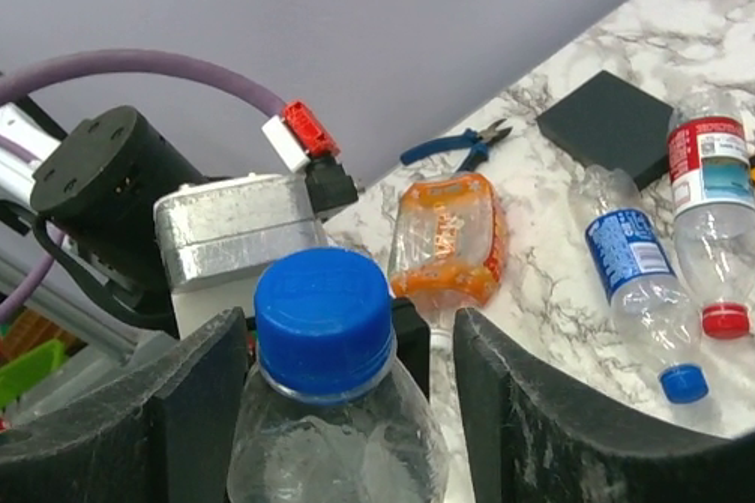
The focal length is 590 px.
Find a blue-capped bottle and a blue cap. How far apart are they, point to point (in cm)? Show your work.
Blue-capped bottle: pixel (655, 314), depth: about 47.2 cm
Blue cap: pixel (324, 316), depth: about 11.4 cm
Gap in the image plane: about 24.2 cm
Depth gap = 47.2 - 11.4 = 35.8 cm
Straight-line distance = sqrt(gap in the image plane^2 + depth gap^2) = sqrt(24.2^2 + 35.8^2) = 43.2 cm
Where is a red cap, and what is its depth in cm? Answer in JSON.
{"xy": [724, 319], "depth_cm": 45.0}
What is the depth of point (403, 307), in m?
0.209
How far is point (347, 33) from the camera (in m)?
0.720
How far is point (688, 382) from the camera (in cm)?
42.8
